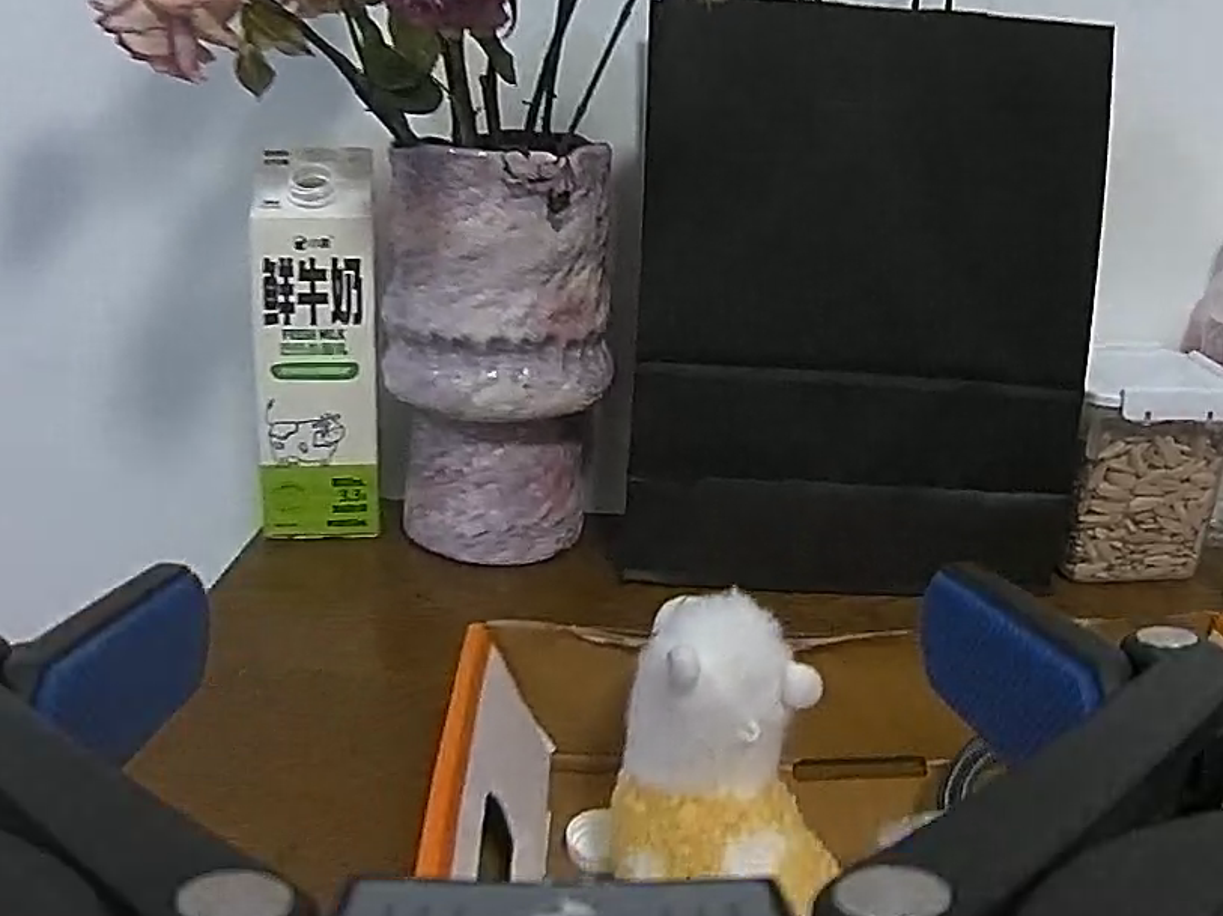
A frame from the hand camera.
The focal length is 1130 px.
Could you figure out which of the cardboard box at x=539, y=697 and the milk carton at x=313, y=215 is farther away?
The milk carton

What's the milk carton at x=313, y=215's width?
7.0 cm

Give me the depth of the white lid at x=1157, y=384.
60.1 cm

